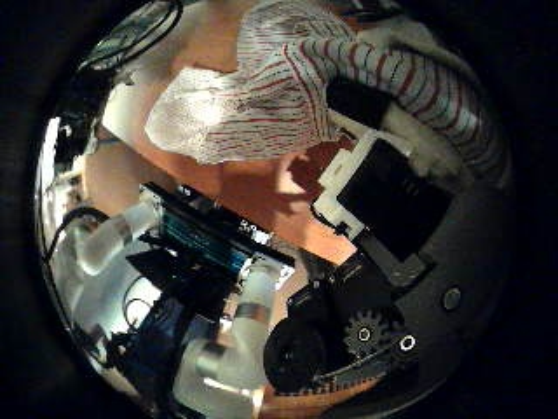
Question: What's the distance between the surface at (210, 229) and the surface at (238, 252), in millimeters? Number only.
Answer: 106

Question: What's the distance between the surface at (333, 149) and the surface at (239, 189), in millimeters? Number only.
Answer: 183

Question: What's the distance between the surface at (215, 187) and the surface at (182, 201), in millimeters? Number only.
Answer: 227

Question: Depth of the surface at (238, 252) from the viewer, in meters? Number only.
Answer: 0.373

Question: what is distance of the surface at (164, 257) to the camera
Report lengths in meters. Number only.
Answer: 0.408

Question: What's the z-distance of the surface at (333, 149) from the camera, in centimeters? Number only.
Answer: 19.7

